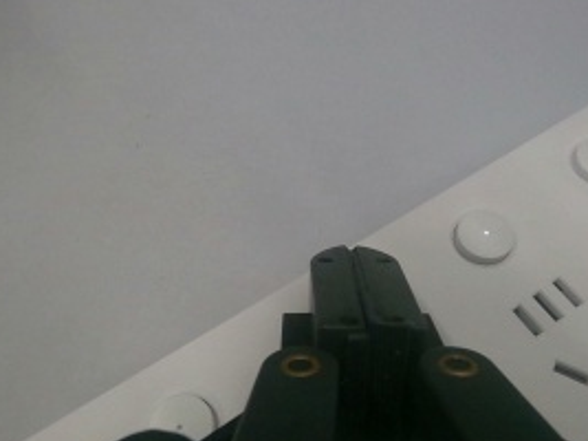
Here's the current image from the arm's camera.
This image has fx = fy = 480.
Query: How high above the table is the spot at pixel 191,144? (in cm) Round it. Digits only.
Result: 0
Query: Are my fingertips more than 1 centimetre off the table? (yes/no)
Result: yes
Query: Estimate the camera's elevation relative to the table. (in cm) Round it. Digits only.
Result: 14
